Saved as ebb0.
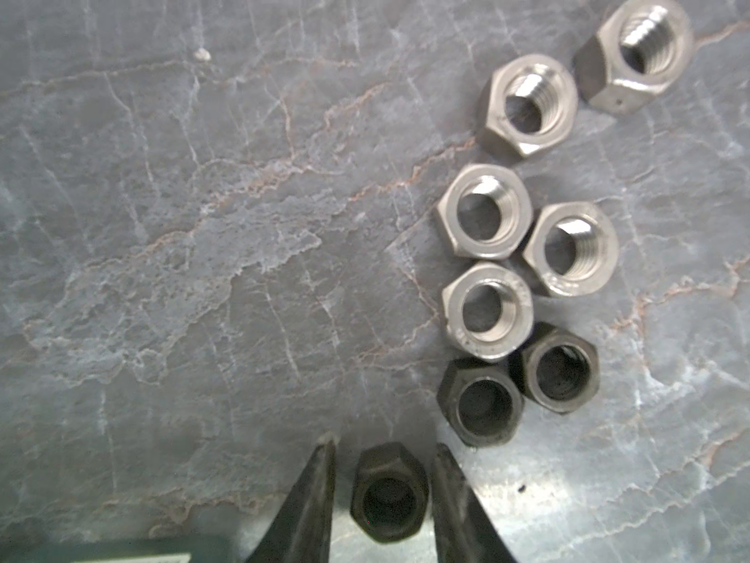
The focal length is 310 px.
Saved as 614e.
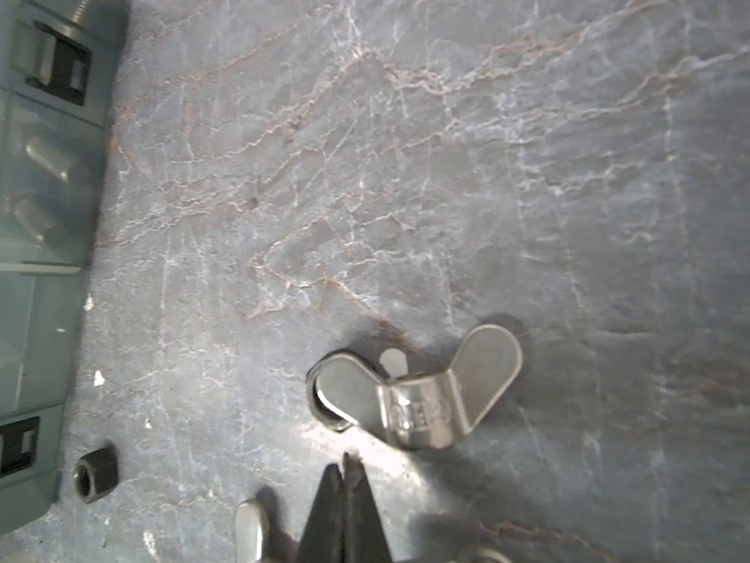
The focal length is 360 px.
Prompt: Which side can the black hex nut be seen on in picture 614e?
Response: Left.

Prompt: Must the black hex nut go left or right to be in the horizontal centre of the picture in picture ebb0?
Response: Left.

